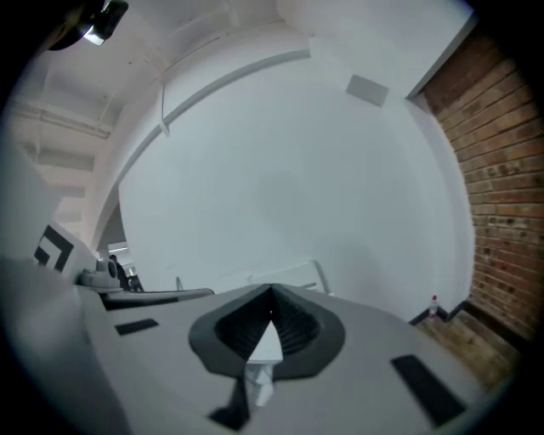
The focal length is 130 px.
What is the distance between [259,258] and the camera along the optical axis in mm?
624

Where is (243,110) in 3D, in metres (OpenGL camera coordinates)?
(-0.171, 0.640, -0.614)

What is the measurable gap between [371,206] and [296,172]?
0.390 metres

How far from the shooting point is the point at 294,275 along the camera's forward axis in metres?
0.563

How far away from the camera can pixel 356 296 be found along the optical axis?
0.529 m

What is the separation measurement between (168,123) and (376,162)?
57.52 inches

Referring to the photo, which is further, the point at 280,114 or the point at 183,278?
the point at 183,278

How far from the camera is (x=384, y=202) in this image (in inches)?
19.52

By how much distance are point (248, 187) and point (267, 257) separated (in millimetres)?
357

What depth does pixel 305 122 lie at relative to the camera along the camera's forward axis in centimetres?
55.6

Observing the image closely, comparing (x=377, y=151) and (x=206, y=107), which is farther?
(x=206, y=107)

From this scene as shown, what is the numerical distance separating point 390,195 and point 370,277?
41.2 cm

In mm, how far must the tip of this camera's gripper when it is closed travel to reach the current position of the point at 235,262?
607

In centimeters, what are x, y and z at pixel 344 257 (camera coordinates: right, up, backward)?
(33.5, -17.9, -54.1)

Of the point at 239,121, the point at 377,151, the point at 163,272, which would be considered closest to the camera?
the point at 377,151

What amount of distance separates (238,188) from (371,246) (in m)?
0.715

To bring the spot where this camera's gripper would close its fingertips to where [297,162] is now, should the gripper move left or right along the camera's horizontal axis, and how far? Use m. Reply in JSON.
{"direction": "right", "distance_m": 0.122}

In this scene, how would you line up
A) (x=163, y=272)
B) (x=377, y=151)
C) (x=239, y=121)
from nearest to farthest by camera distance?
(x=377, y=151)
(x=239, y=121)
(x=163, y=272)

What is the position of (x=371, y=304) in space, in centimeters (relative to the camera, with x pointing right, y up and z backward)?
(53.3, -46.2, -51.1)

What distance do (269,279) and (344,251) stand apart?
15.12 inches

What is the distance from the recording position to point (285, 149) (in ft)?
1.905

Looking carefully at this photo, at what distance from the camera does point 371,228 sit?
0.513 metres

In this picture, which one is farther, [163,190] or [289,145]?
[163,190]

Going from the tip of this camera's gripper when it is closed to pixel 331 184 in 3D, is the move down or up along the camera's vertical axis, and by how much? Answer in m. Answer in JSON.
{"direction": "up", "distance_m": 0.208}

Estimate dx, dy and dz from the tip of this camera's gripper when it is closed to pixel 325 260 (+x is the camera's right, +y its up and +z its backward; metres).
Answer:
(0.251, -0.141, -0.453)

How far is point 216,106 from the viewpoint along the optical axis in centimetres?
64.7

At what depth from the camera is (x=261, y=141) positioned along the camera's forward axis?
23.66 inches
